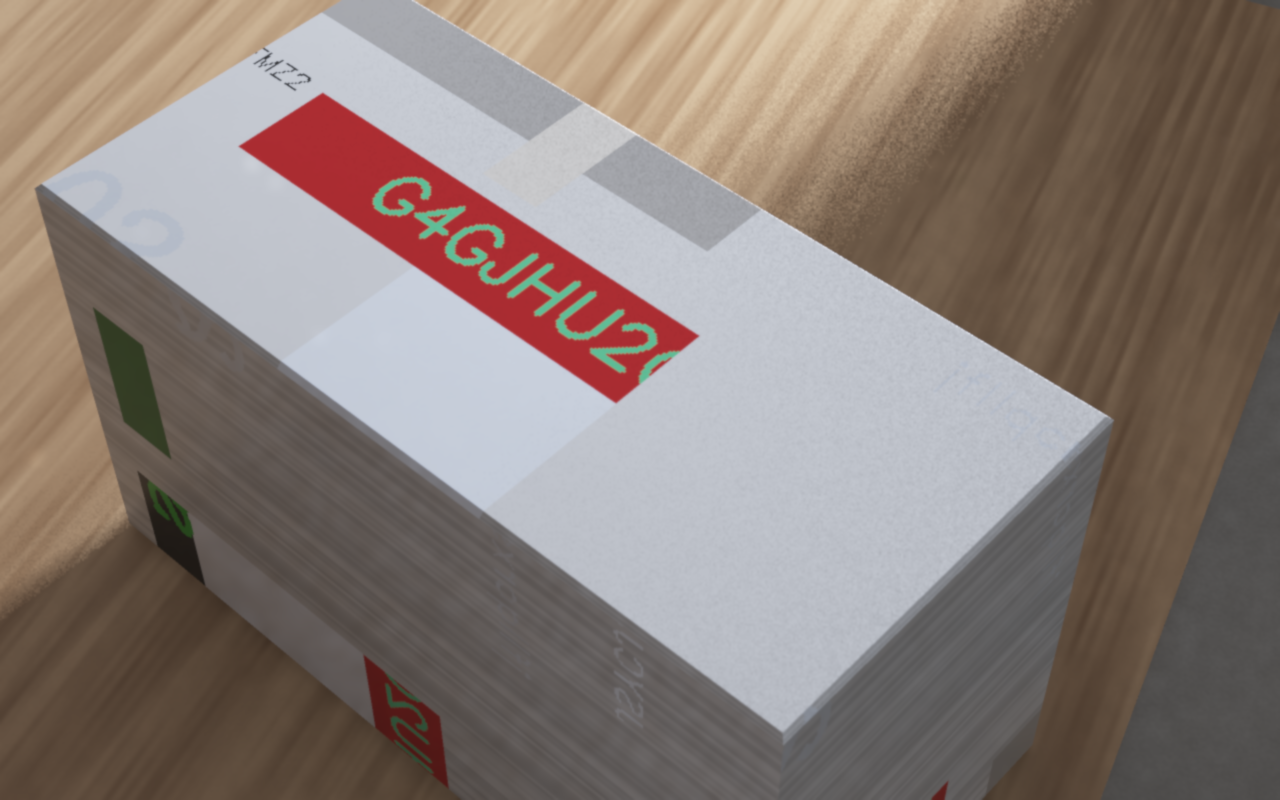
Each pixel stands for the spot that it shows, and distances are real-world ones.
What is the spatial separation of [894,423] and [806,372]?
13mm

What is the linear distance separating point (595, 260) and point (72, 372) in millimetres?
127

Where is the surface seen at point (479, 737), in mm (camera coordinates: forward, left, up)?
(288, 22, -46)

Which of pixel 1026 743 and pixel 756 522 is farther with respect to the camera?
pixel 1026 743

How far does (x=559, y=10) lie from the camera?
0.432 m

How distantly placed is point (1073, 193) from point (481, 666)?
0.572ft

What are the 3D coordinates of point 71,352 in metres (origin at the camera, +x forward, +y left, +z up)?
(0.367, 0.099, 0.008)

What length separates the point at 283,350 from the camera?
10.46 inches

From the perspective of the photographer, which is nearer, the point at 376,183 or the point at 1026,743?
the point at 376,183

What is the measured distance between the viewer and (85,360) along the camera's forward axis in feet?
1.023

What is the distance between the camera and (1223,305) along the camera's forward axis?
14.77 inches

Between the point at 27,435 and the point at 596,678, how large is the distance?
0.475 ft

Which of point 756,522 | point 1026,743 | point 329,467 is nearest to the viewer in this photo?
point 756,522

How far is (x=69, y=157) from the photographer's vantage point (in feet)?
1.317

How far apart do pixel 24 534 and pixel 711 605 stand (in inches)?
5.80

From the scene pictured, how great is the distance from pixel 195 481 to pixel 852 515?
108 millimetres

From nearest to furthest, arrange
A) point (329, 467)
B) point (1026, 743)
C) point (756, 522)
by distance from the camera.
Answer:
point (756, 522), point (329, 467), point (1026, 743)

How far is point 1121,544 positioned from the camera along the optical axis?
0.339 metres

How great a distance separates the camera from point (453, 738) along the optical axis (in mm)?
295

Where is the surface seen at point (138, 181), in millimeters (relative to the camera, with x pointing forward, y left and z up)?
(287, 68, 30)

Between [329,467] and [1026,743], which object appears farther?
[1026,743]

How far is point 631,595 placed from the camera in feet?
0.788

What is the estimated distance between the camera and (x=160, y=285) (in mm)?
276
